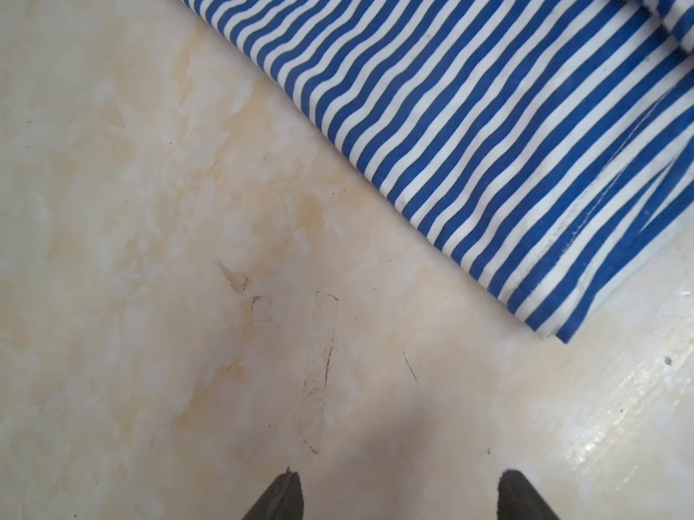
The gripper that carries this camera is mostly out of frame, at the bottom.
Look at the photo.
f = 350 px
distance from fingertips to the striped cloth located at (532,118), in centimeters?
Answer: 13.0
